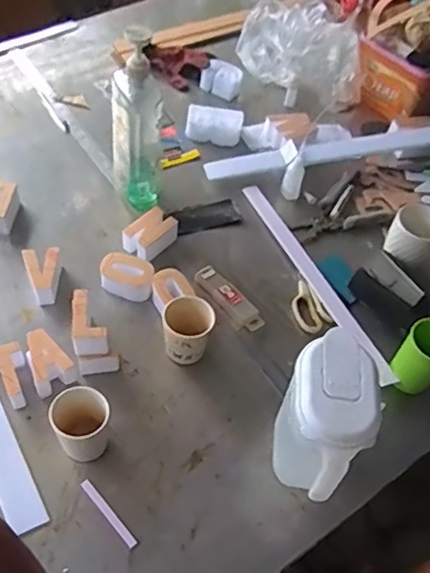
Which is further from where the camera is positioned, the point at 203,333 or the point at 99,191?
the point at 99,191

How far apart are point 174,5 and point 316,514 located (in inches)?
52.18

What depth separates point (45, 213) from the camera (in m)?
1.02

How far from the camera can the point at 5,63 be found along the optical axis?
50.51 inches

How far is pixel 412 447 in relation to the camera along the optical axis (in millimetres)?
813

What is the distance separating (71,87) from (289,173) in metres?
0.53

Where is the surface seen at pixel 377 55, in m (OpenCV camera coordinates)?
(0.332, -0.462, 1.281)

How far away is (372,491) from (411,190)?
63.1 centimetres

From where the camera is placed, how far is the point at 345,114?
1325 mm

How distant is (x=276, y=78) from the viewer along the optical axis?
129.8cm

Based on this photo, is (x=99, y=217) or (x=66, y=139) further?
(x=66, y=139)

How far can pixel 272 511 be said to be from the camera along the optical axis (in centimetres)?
71.5

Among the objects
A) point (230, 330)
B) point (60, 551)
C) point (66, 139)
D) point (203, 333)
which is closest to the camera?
point (60, 551)

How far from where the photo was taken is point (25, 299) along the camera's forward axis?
903 mm

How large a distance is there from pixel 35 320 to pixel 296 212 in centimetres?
51.7

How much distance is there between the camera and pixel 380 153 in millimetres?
1214

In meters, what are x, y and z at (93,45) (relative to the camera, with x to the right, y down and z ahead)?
(-0.285, -0.540, 1.395)

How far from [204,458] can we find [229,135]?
69.1 centimetres

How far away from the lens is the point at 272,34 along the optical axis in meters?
1.30

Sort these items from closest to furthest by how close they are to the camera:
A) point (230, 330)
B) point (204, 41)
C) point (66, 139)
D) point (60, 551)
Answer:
point (60, 551), point (230, 330), point (66, 139), point (204, 41)

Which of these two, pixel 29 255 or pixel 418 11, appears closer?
pixel 29 255

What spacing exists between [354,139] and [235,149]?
23.9cm

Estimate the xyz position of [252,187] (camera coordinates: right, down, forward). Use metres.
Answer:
(0.068, -0.177, 1.106)
